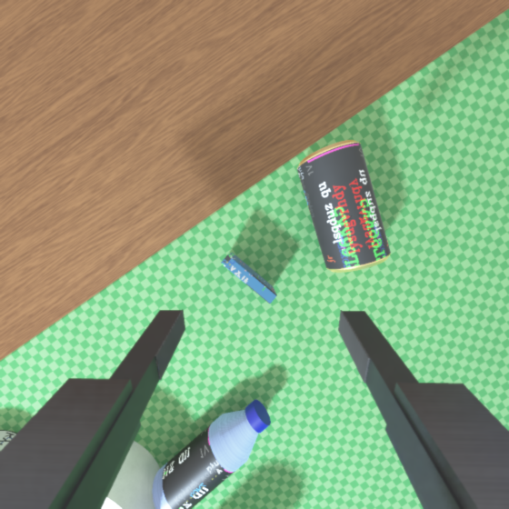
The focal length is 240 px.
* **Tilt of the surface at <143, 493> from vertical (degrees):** 3°
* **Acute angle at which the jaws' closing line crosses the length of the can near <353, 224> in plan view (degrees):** 73°
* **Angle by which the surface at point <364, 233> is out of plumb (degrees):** 89°
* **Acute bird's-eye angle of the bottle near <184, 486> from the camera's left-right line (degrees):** 42°
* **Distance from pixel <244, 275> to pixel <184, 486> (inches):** 9.2 inches
